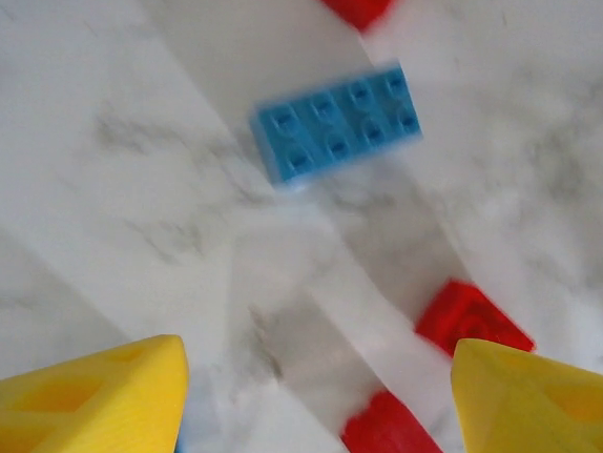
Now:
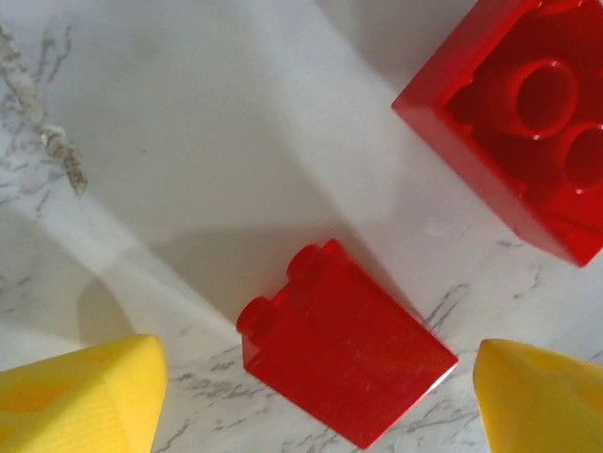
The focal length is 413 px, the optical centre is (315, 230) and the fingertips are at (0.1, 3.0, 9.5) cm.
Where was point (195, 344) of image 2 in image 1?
[318, 450]
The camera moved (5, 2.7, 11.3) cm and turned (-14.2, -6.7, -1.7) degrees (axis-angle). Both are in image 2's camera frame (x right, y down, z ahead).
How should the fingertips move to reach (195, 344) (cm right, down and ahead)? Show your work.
Same point in image 1: (318, 450)
Lens distortion: small
Corrected for the turn = (318, 450) rotated by (14.2, 6.7, 1.7) degrees = (360, 333)
Shift in x = 360 - 195 = 165 px
Pixels from centre = 360 - 315 = 45 px
Depth = (focal length × move right - pixels from centre × move ahead) / shift = (413 × 5 - 45 × 11.3) / 165 = (2065 - 508.5) / 165 = 1556.5 / 165 = 9.4 cm
Right of the camera = (x - centre x) × depth / focal length = (195 - 315) × 9.4 / 413 = -2.7 cm
Down from the camera = (y - centre y) × depth / focal length = (344 - 230) × 9.4 / 413 = 2.6 cm
From the fingertips = (right, down, depth) - fingertips = (-2.7, 2.6, 9.4) - (0.1, 3.0, 9.5) = (-2.8, -0.4, -0.1) cm
Between the fingers? maybe
